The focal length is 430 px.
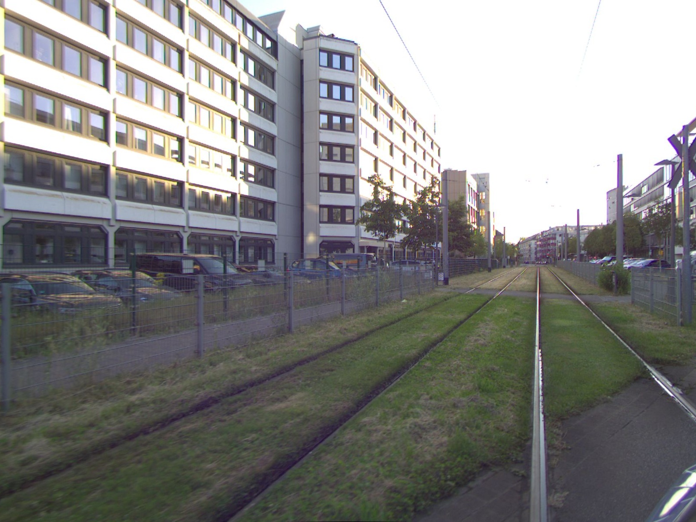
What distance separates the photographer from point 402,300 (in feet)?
49.2

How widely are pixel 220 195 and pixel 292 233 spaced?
1096 cm

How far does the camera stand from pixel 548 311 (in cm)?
1150

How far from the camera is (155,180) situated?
30.1 meters

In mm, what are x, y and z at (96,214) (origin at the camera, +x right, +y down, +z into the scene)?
(-14700, -2616, 25412)

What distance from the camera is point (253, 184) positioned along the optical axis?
39.2 meters

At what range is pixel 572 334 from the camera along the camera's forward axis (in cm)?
823

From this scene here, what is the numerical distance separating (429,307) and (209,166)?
88.9ft

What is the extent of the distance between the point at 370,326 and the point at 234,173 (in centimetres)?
3092

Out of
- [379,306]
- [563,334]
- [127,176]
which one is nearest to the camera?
[563,334]

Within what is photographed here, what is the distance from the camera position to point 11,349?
673 centimetres

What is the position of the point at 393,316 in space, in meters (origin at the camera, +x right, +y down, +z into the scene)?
(1.13, 1.33, 10.70)

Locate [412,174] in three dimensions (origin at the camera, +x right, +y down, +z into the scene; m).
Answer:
(9.63, -12.54, 64.57)

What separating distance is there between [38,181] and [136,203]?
5610 mm

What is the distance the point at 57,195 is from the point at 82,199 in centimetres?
141

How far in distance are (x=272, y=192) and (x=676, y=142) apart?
1398 inches

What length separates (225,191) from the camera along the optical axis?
1429 inches

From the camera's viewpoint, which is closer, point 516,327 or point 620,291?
point 516,327

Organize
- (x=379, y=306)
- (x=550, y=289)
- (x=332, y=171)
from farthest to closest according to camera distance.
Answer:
1. (x=332, y=171)
2. (x=550, y=289)
3. (x=379, y=306)

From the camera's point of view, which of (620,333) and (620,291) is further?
(620,291)

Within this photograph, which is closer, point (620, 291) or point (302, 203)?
point (620, 291)

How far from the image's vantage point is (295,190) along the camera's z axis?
1818 inches

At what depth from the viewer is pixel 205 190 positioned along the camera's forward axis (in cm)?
3418
